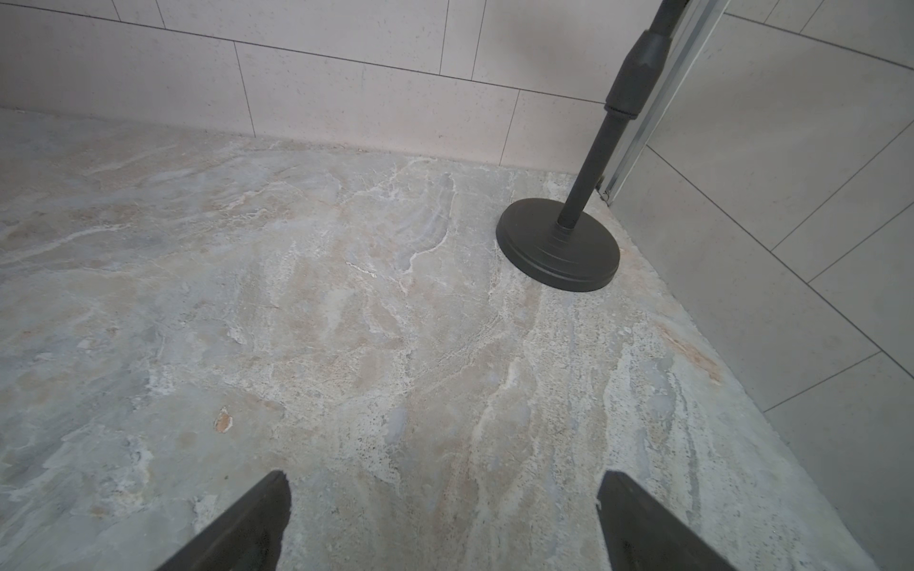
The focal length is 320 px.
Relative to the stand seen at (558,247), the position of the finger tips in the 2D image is lower.
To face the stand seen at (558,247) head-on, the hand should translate 96 mm right and 1 mm up.
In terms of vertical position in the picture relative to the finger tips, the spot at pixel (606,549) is further down.
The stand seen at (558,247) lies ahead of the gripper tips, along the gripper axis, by 204 mm.
